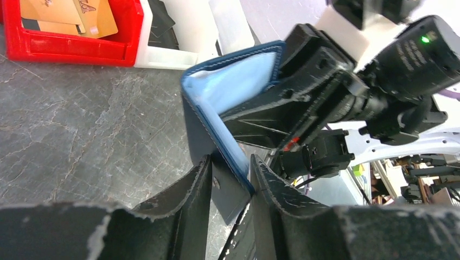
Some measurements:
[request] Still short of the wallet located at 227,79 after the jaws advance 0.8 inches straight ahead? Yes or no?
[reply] Yes.
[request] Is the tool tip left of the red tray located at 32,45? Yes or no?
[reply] No.
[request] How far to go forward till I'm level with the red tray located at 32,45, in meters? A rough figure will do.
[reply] Approximately 0.12 meters.
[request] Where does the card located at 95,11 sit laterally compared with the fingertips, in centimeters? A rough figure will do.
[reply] It's 17 centimeters left.
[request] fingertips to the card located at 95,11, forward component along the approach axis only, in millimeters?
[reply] 212 millimeters forward.
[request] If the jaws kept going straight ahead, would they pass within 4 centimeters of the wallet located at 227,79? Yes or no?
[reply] Yes.
